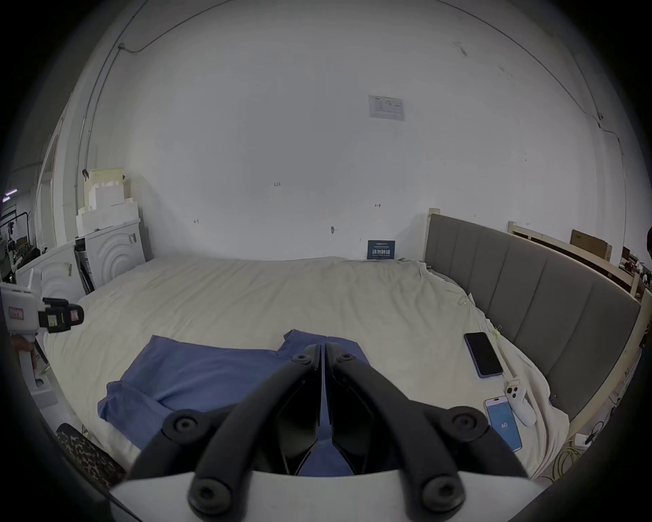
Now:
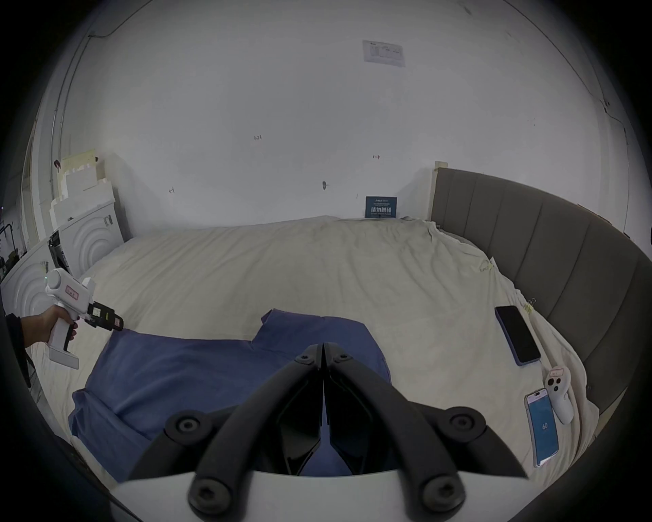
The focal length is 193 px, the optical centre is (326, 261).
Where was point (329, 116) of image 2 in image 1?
[338, 168]
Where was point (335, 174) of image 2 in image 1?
[342, 220]
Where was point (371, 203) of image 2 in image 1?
[373, 246]
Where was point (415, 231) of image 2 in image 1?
[408, 272]
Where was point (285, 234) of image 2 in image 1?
[298, 271]
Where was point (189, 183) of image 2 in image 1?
[214, 217]
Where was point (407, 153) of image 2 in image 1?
[404, 201]
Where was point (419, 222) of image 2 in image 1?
[413, 263]
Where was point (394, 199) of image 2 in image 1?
[393, 242]
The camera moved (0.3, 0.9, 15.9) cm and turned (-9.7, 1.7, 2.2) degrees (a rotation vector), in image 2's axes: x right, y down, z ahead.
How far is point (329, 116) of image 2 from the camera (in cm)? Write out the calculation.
Match in image 1: (338, 168)
Lens distortion: too large to triangulate
Estimated depth ≈ 78.3 cm
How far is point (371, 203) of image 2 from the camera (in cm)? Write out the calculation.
Match in image 1: (373, 246)
Lens distortion: small
With the camera's turn undone = (373, 246) rotated by (9.7, -1.7, -2.2) degrees = (367, 211)
Parallax in y = 211 - 203 = 8 px, too small to triangulate
Estimated depth ≈ 100.0 cm
